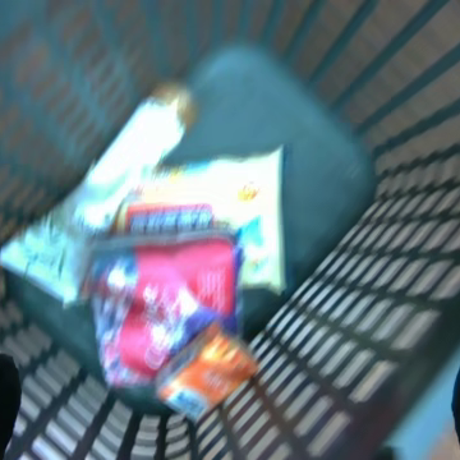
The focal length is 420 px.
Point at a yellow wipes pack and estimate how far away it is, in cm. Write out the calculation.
Position in the image: (217, 193)
Endpoints: (115, 224), (280, 221)
Span in the image = √((280 - 115)² + (224 - 221)²) = 165 px
True span ≈ 15.2 cm
Depth = focal length · true span / span in the image = 420 · 15.2 / 165 = 38.7 cm
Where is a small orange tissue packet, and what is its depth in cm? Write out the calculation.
Position in the image: (203, 375)
Endpoints: (183, 350), (225, 397)
Span in the image = √((225 - 183)² + (397 - 350)²) = 63 px
True span ≈ 5.3 cm
Depth = focal length · true span / span in the image = 420 · 5.3 / 63 = 35.3 cm
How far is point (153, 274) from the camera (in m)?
0.324
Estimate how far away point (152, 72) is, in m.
0.354
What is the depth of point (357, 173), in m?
0.442
